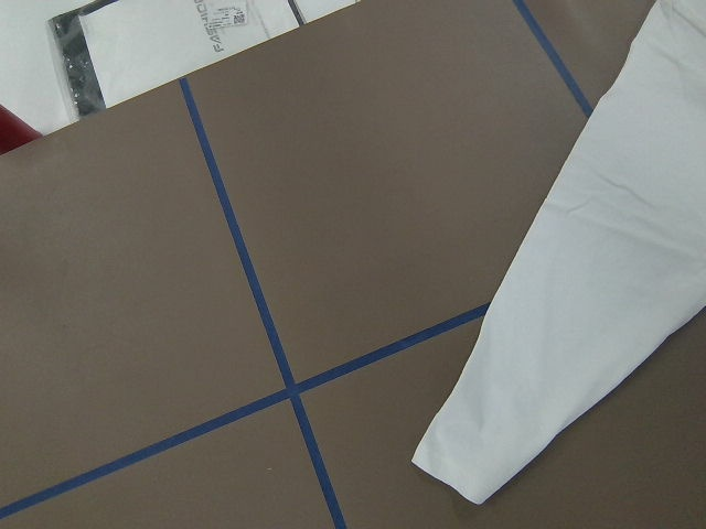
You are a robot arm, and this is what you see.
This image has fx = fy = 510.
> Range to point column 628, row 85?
55.2 centimetres
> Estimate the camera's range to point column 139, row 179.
59.3 centimetres
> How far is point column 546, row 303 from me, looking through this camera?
50.1 centimetres
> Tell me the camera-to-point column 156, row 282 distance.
55.7 centimetres
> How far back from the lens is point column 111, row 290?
56.0 centimetres
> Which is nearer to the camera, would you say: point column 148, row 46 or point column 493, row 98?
point column 493, row 98
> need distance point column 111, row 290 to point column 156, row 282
5.0 centimetres
